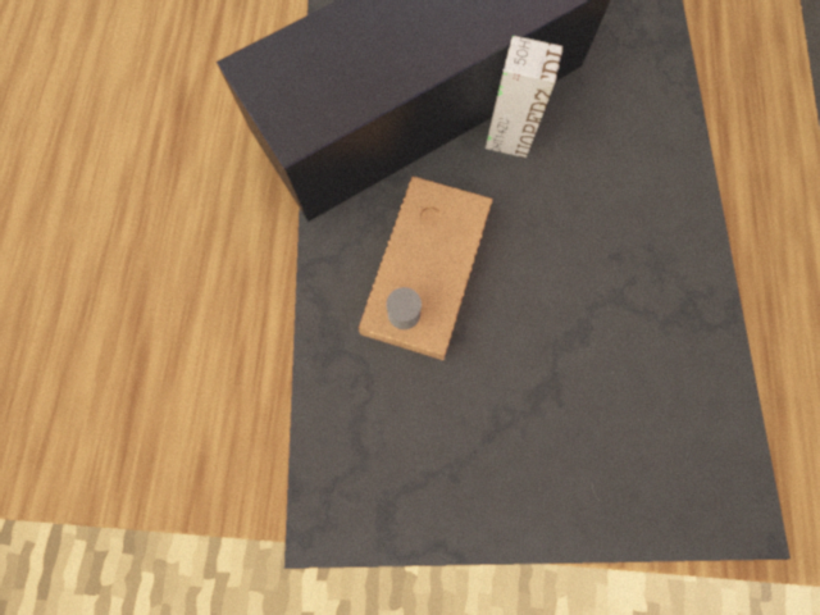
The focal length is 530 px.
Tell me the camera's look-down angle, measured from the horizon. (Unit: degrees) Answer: 74
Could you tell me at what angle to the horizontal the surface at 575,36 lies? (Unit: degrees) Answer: 90
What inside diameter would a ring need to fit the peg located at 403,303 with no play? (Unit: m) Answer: 0.021
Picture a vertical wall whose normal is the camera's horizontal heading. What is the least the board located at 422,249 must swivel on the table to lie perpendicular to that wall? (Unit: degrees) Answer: 19
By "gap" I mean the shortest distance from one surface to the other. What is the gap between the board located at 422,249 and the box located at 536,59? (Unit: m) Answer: 0.046
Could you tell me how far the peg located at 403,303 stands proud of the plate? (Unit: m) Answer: 0.023
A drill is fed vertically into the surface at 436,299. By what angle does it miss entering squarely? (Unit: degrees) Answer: 0
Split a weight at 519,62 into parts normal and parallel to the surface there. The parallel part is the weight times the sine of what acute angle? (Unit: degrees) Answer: 0
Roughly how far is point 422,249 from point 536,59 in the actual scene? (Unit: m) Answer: 0.132
